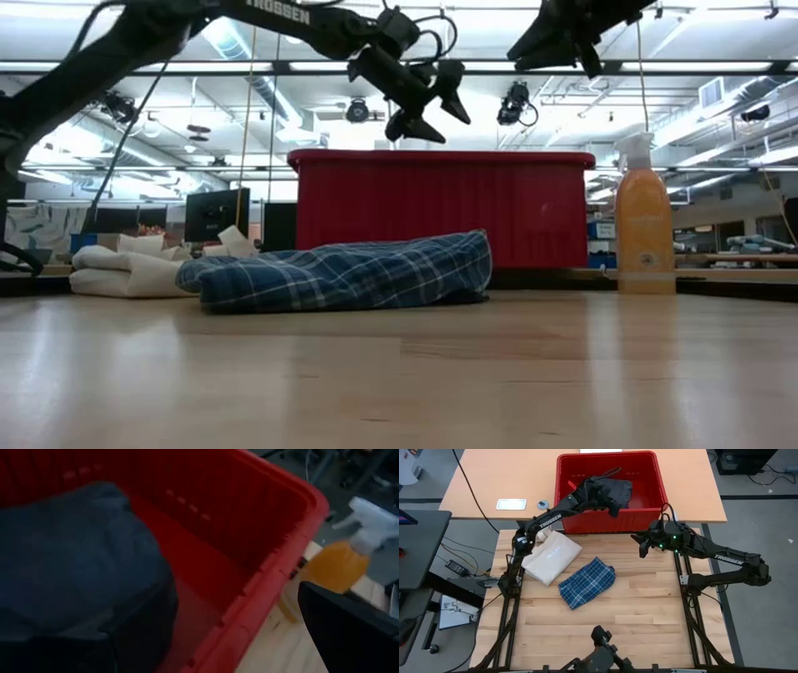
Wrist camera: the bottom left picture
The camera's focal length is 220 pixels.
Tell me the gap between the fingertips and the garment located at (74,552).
253 millimetres
